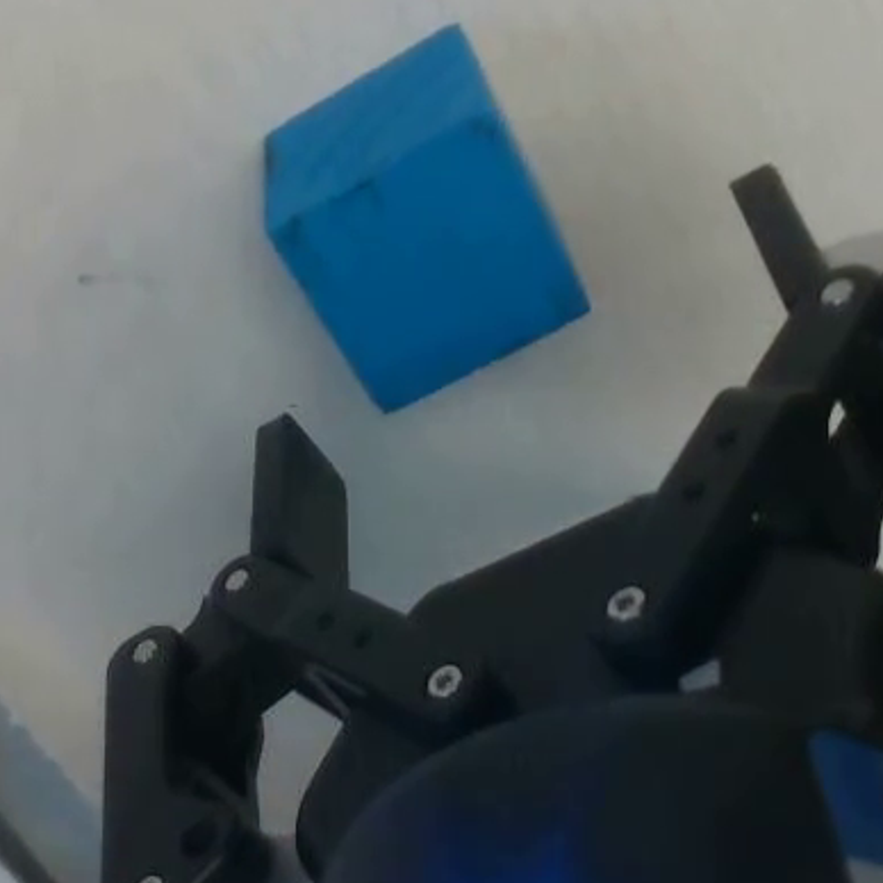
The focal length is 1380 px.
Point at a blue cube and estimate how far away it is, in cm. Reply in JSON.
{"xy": [419, 219], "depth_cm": 26.5}
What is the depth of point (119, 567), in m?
0.372
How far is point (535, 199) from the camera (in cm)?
26.5
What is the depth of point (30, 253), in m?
0.318
